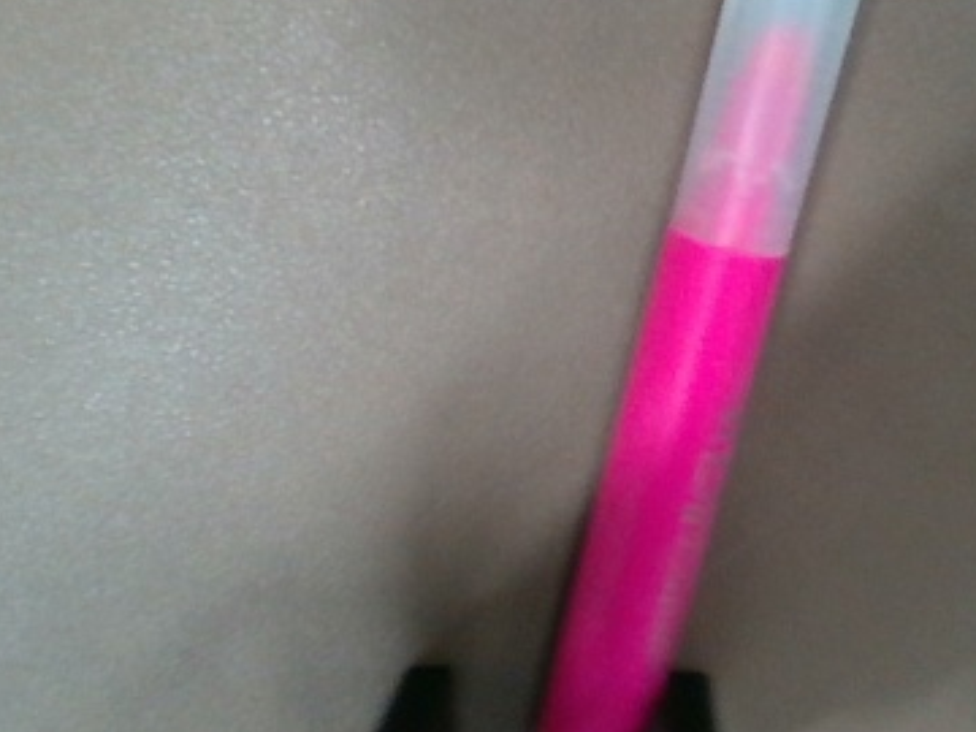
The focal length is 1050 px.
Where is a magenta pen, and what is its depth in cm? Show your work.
Position in the image: (790, 9)
Opposite edges: (622, 400), (735, 431)
Size in the image = √((735 − 622)² + (431 − 400)²) = 117 px
Actual size ≈ 1.5 cm
Distance from the camera = focal length × actual size / size in the image = 1050 × 1.5 / 117 = 13.5 cm
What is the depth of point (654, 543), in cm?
13.9
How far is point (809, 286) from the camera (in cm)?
14.2
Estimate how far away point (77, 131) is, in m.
0.138
